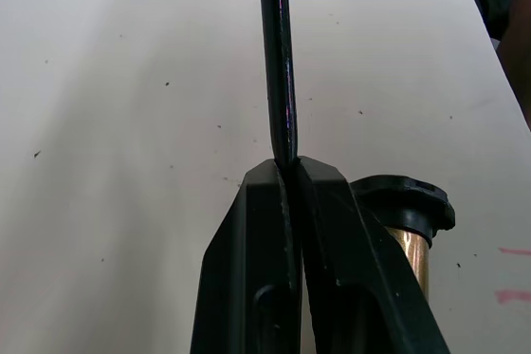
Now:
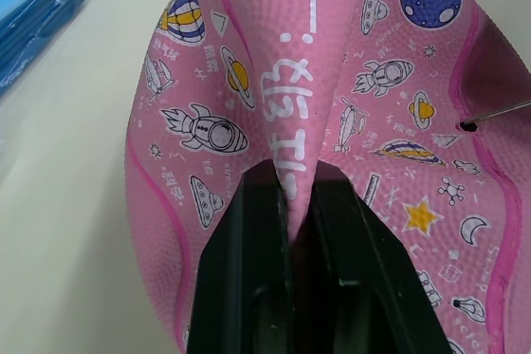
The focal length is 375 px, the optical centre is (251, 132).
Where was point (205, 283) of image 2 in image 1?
on the gripper
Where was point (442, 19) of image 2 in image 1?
out of view
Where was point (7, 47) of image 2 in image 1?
out of view
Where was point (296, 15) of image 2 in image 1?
out of view
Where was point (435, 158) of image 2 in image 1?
out of view
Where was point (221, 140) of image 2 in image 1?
out of view
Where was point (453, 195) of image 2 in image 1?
out of view
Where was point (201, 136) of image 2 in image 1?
out of view
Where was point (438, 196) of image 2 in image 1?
out of view
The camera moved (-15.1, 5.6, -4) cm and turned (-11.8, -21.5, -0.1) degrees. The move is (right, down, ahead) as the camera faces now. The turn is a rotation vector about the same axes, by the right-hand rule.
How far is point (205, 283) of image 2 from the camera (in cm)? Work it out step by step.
Same point in image 1: it moves with the camera, so can't triangulate
Estimated depth: about 6.1 cm
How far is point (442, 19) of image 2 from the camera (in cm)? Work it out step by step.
Same point in image 1: out of view, so can't triangulate
Estimated depth: about 13.3 cm
